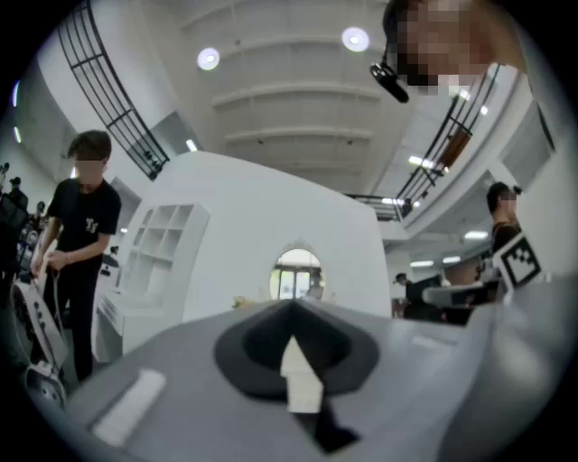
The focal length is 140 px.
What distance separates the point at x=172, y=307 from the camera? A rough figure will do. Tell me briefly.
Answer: Maybe 3 ft.
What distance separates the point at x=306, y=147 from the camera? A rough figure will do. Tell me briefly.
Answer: Maybe 16 ft.
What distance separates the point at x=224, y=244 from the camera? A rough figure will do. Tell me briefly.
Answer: Maybe 4 ft.
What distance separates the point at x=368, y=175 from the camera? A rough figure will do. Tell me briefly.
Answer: Maybe 17 ft.
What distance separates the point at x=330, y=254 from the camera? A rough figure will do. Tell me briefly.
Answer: Maybe 4 ft.
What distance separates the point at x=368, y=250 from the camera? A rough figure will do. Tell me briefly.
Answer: Maybe 4 ft.
